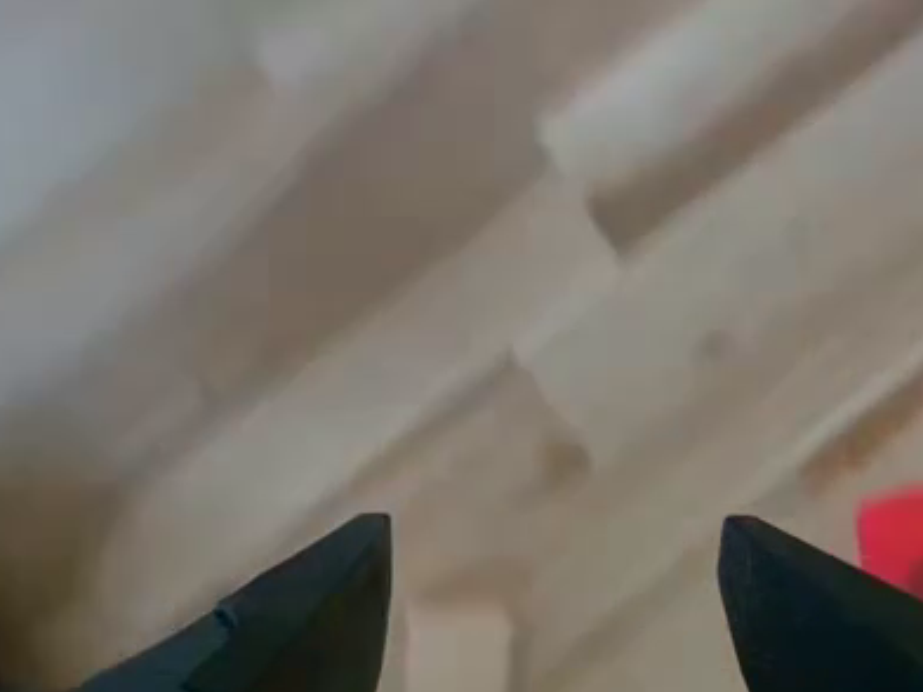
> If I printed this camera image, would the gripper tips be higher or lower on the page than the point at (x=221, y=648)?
higher
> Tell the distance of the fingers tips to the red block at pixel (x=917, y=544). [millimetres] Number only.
198
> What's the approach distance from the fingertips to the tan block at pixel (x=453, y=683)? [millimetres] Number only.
104
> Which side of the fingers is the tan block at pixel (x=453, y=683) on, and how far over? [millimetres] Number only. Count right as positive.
-25
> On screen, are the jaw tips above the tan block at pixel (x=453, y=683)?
yes
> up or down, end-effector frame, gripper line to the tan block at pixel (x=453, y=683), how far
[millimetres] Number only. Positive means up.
-107
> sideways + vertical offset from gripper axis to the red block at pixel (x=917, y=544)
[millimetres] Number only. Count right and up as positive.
(130, -71)
